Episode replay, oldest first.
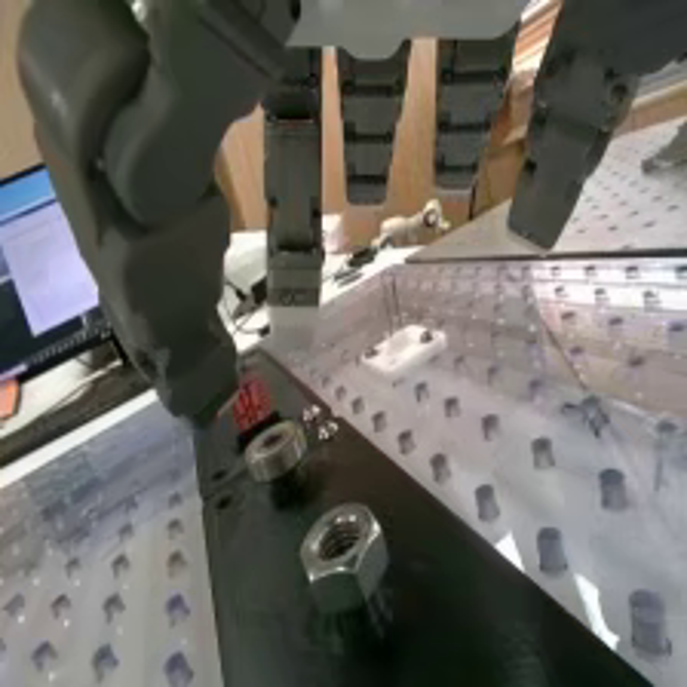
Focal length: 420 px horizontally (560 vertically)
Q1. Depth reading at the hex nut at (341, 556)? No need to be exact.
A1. 92 millimetres.

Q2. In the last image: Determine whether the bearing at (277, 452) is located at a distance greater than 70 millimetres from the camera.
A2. Yes.

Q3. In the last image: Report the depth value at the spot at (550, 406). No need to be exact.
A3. 151 millimetres.

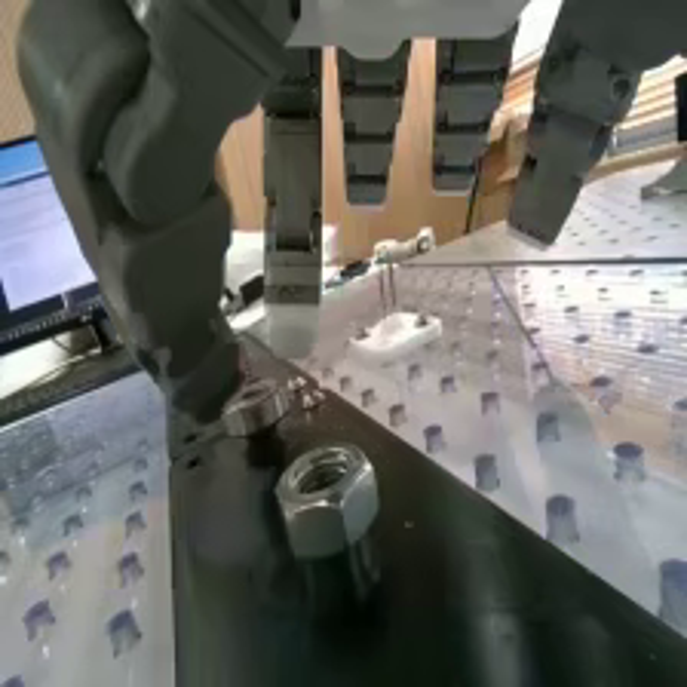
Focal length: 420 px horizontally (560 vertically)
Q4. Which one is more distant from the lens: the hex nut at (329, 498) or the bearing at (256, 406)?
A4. The bearing.

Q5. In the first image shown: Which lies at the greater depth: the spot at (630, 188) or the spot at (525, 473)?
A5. The spot at (630, 188).

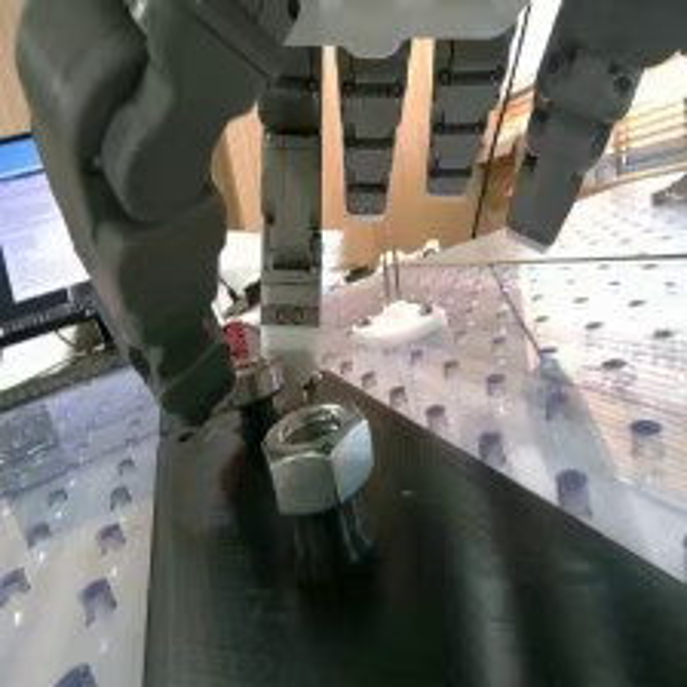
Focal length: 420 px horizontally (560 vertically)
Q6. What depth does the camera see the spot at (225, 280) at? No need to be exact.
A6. 1079 millimetres.

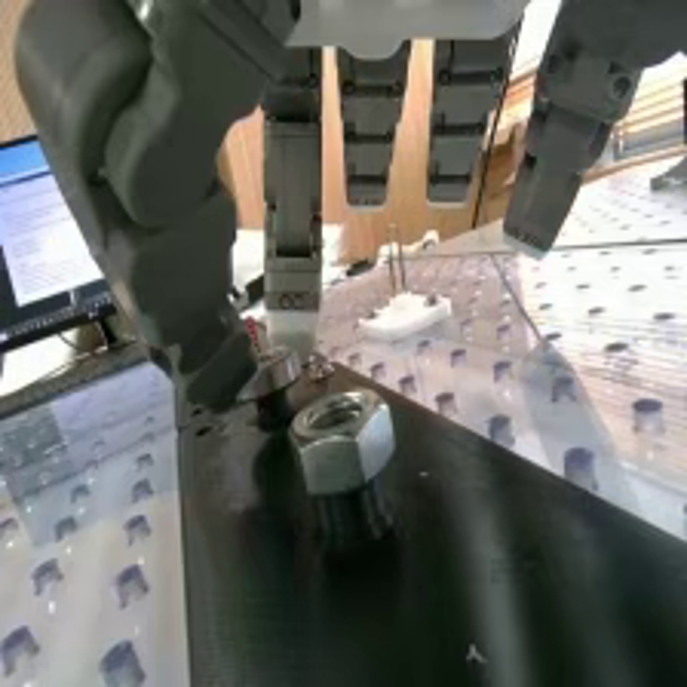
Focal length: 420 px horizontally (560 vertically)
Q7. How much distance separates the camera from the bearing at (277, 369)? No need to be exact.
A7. 136 millimetres.

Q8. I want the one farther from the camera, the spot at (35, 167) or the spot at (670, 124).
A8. The spot at (670, 124).

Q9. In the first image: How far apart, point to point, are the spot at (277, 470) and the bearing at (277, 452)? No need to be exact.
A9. 5 millimetres.

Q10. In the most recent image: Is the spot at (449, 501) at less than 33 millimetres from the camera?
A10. No.

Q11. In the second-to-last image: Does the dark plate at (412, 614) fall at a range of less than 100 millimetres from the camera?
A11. Yes.

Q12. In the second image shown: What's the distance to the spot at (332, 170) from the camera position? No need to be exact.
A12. 2696 millimetres.

